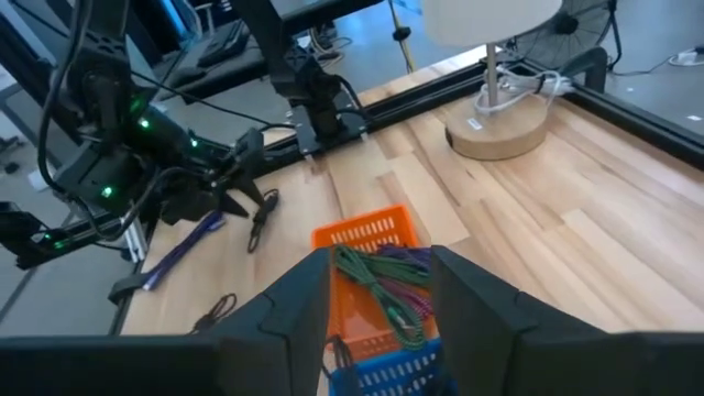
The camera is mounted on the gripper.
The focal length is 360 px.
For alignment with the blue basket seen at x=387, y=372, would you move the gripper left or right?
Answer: right
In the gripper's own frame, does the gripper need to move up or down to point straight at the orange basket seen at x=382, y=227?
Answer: down
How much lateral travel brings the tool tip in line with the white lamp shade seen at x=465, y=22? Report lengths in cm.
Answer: right by 11.6 cm
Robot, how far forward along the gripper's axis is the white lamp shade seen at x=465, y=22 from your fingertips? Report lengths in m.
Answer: 0.337 m
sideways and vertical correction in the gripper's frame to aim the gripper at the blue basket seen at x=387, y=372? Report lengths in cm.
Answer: right by 2.0 cm, down by 17.5 cm
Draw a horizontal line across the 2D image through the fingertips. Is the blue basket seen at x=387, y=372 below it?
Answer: yes
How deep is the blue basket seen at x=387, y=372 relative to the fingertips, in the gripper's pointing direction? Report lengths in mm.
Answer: 124 mm
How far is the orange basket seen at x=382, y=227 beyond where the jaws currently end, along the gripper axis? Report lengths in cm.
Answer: 28.3 cm
